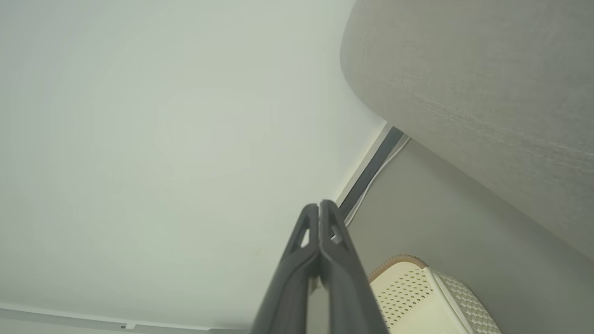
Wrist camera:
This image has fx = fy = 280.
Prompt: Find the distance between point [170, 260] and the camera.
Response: 80.9 centimeters.

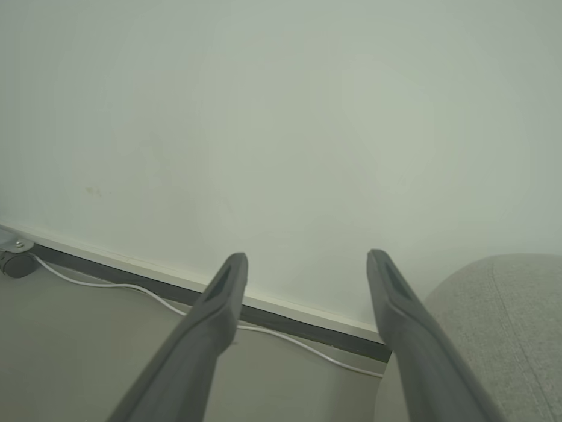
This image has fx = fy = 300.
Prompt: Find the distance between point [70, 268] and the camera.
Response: 67.7 centimeters.

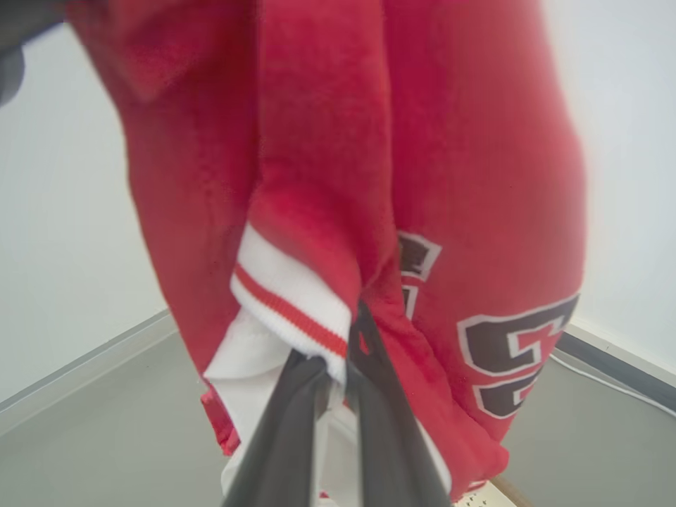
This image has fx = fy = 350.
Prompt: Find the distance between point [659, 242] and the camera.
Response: 44.8 centimeters.

